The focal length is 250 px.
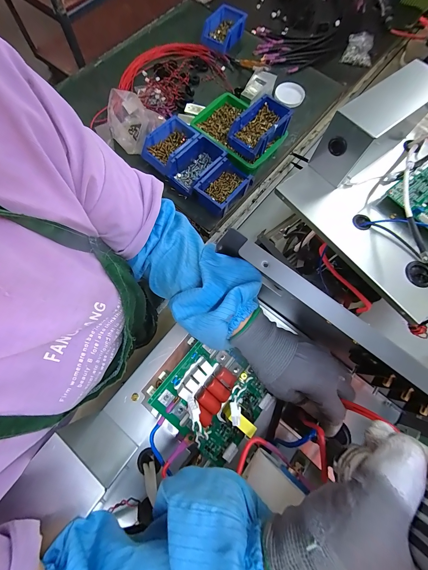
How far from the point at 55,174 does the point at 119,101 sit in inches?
27.91

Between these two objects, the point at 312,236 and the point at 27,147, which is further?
the point at 312,236

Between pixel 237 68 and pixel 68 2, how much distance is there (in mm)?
1231

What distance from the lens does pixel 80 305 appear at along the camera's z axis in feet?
0.645

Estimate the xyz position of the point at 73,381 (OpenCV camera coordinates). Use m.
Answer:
(-0.130, 0.086, 0.221)

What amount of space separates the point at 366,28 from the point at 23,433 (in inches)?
61.44

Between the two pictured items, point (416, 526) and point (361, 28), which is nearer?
point (416, 526)

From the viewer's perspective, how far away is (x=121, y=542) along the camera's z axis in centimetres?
19.9

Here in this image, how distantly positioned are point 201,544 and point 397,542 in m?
0.115

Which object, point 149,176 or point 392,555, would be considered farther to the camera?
point 149,176

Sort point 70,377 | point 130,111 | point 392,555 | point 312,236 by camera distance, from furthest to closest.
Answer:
point 130,111 > point 312,236 > point 70,377 > point 392,555

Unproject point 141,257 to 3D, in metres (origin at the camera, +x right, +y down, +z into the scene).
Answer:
(-0.090, -0.036, 0.286)

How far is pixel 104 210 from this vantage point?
0.731ft

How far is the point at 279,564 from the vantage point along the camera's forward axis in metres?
0.164

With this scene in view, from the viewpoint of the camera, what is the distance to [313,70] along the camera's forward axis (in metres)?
0.890

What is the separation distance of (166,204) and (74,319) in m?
0.173

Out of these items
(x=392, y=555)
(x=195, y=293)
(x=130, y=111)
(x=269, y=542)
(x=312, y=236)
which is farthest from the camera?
(x=130, y=111)

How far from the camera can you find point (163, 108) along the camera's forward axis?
2.519 ft

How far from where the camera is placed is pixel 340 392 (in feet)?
0.895

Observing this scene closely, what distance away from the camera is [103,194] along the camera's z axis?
21.2 centimetres

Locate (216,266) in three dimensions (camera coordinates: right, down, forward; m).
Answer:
(0.000, -0.024, 0.291)

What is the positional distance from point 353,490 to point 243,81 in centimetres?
113.1

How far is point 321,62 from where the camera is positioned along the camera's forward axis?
0.909 m
